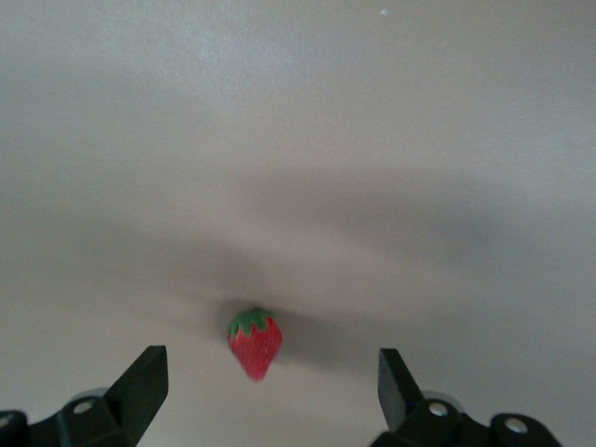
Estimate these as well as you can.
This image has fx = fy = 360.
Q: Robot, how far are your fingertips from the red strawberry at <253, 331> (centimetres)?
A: The separation between the fingertips and the red strawberry at <253, 331> measures 4.0 cm.
